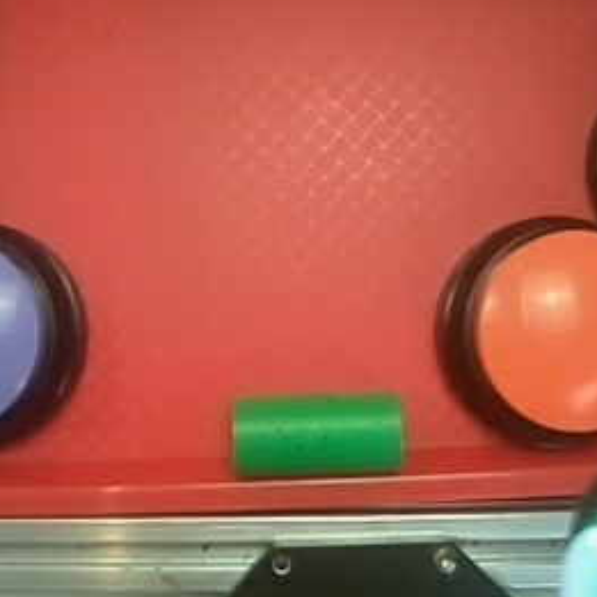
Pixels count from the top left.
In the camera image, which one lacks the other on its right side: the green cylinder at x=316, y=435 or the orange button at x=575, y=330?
the orange button
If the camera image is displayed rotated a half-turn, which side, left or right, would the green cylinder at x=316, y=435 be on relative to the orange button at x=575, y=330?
right
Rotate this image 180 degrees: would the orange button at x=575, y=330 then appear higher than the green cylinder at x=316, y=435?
no
